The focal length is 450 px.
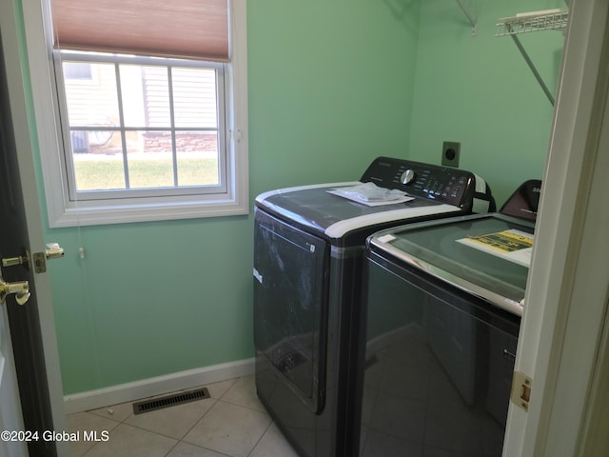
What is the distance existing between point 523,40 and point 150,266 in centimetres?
192

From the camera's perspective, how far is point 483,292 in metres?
1.00

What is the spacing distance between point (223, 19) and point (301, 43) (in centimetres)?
39

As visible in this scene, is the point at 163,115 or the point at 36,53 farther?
the point at 163,115

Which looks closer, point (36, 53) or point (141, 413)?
point (36, 53)

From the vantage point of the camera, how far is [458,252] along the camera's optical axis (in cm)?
125

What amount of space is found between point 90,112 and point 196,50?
0.54 metres

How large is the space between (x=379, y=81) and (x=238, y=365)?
5.61 ft

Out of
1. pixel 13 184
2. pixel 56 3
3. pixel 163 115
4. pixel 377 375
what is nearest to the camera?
pixel 13 184

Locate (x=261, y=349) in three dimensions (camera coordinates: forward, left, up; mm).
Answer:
(2105, 203, -569)

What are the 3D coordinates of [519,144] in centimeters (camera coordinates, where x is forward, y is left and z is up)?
(192, -92, 36)

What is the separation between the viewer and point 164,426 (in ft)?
6.91

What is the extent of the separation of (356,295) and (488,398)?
1.88 feet

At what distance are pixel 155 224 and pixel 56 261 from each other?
0.45 m

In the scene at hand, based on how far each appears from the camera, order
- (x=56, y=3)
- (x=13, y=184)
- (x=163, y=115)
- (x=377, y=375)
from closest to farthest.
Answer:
(x=13, y=184) → (x=377, y=375) → (x=56, y=3) → (x=163, y=115)

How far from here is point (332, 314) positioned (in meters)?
1.54

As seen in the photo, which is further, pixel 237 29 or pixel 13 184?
pixel 237 29

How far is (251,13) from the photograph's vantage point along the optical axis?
2035 mm

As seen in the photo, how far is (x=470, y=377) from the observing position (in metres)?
1.05

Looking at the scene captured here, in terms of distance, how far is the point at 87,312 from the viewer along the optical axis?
2096mm

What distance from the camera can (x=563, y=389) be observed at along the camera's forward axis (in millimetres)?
641

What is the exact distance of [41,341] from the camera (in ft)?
4.23

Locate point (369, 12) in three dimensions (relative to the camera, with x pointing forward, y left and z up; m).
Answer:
(2.26, -0.33, 1.09)
